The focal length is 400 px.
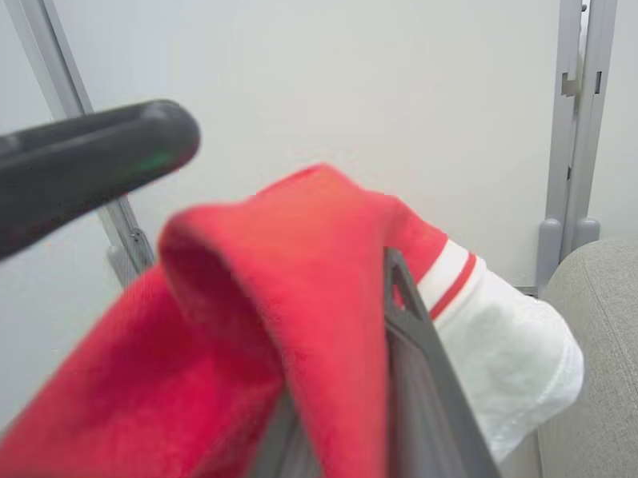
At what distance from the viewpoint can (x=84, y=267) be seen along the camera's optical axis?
86.9cm

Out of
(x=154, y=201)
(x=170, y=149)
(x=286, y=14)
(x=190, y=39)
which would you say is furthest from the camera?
(x=154, y=201)

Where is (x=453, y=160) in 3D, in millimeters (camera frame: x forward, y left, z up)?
(719, -253, 149)

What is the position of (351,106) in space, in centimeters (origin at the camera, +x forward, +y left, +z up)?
(73.4, -6.2, 25.1)

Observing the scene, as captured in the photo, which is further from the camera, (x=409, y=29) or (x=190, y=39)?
(x=190, y=39)

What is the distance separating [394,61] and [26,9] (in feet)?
2.361

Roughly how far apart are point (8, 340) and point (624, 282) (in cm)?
94.1

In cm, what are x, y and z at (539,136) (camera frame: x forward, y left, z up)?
(65.3, -38.9, 18.1)

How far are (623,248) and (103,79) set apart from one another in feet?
3.261

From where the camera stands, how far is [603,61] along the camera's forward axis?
0.572m

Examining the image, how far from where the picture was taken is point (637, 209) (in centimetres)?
65.0

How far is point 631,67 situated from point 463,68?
0.263 meters

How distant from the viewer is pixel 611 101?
0.592 meters

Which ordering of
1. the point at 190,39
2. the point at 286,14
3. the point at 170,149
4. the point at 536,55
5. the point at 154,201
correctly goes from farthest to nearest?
the point at 154,201 > the point at 190,39 > the point at 286,14 > the point at 536,55 > the point at 170,149

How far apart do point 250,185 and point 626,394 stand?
0.751m

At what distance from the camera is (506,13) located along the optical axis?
1.931 ft

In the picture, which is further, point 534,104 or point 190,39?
point 190,39

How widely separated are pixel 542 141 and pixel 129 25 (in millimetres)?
822

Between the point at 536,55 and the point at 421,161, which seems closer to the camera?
the point at 536,55

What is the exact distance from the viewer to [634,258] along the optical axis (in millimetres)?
390

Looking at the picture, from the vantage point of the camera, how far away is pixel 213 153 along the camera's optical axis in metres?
0.872

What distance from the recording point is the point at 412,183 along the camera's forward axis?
76.6cm

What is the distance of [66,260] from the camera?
0.831 metres
